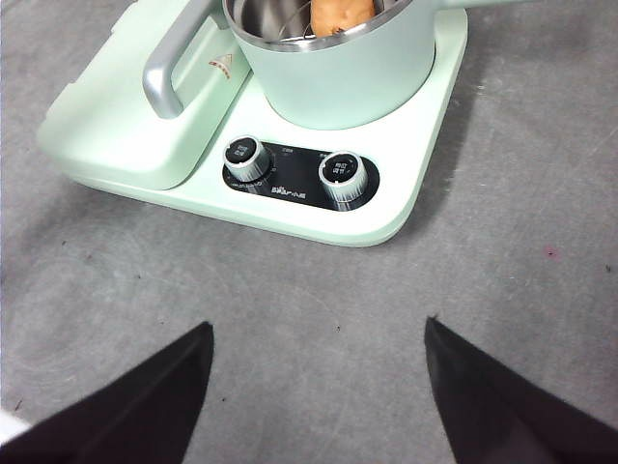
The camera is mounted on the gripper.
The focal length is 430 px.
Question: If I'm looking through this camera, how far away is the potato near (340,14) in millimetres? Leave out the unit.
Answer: 327

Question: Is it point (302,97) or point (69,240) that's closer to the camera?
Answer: point (302,97)

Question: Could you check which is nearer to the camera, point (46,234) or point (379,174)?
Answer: point (379,174)

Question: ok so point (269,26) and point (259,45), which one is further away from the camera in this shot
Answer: point (269,26)

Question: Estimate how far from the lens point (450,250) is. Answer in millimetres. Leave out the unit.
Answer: 341

